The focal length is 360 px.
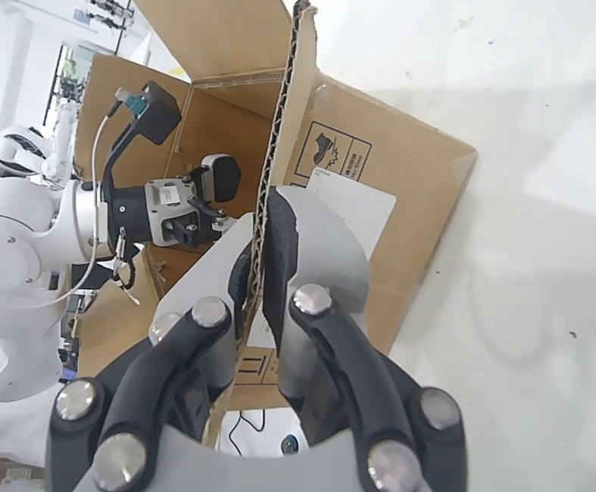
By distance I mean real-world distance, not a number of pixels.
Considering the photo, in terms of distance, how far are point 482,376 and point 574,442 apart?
0.204 ft

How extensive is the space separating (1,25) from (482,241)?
902.1cm

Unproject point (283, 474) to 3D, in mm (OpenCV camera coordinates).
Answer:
(-3, 37, 61)

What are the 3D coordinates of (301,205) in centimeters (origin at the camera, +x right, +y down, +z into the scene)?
(0.0, -1.2, 10.6)

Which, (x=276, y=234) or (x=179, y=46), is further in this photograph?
(x=179, y=46)

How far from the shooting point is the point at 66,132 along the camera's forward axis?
1.861 metres

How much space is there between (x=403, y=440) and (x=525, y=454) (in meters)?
0.229

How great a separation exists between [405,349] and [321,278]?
0.250 m

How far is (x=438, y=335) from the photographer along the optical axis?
29.4 centimetres

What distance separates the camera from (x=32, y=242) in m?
0.291

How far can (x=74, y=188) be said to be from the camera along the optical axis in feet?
1.031

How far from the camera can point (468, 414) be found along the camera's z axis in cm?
26.8

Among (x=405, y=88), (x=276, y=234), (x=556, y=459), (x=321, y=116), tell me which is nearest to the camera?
(x=276, y=234)

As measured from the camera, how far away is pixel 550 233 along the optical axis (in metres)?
0.239

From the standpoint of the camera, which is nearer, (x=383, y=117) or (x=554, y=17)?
(x=383, y=117)

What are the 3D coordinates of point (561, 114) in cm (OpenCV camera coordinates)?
(17.4, -8.6, 23.9)

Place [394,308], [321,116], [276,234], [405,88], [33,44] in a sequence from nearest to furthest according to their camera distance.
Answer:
1. [276,234]
2. [321,116]
3. [394,308]
4. [405,88]
5. [33,44]

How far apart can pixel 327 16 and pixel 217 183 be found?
1.002ft

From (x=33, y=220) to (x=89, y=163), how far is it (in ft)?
0.307

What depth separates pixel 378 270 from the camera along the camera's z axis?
0.257m

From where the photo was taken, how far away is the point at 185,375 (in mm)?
76

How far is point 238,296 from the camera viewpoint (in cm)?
9.8

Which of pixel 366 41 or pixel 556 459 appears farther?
pixel 366 41
